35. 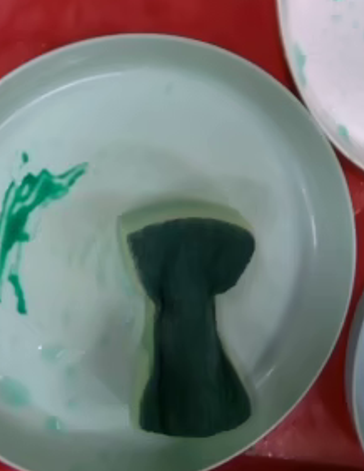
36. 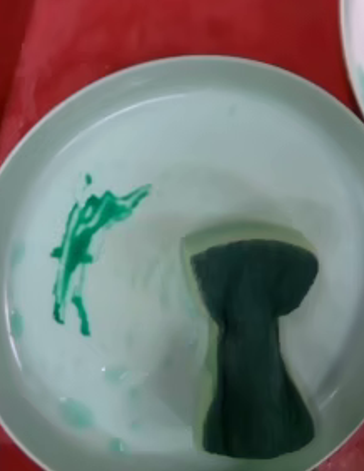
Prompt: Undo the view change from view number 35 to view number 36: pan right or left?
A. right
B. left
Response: A

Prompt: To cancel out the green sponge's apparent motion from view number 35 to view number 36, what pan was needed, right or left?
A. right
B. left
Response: A

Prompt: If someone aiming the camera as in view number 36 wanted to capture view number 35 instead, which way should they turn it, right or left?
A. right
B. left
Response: A

